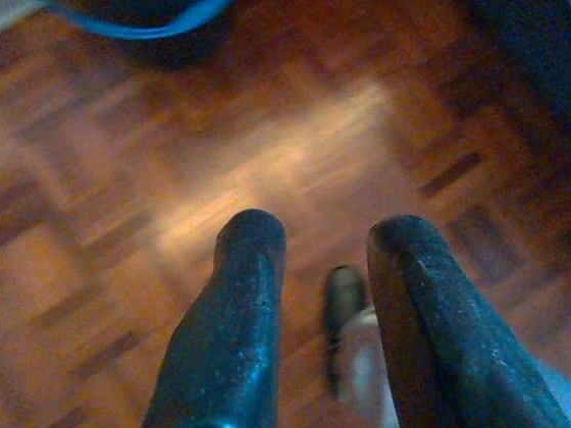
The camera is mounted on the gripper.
What depth would a depth sensor at the camera report for the wooden floor at x=223, y=151 in millimetres? Leave out the unit.
678

How far apart are the wooden floor at x=223, y=151 and pixel x=174, y=340 in real space, point to point in millimetres? Leave out the unit.
632

Which is at a greater distance from the camera, pixel x=174, y=340 or pixel x=166, y=165?
pixel x=166, y=165

Pixel x=339, y=264: how much farther than pixel x=216, y=284 in millimetres? Leave out the unit.
588

Camera-to-pixel x=224, y=108 range in millimetres? Leave out the unit.
686

How far is pixel x=281, y=113 from where the picture was taken in millimetres? Leave out the unit.
688

What's the camera's distance to pixel x=230, y=263 in millimetres? Leave out the unit.
74

In three-dimensional space, how far apart are pixel x=281, y=113 and pixel x=216, y=284 in millimetres? Leave out the unit.
645

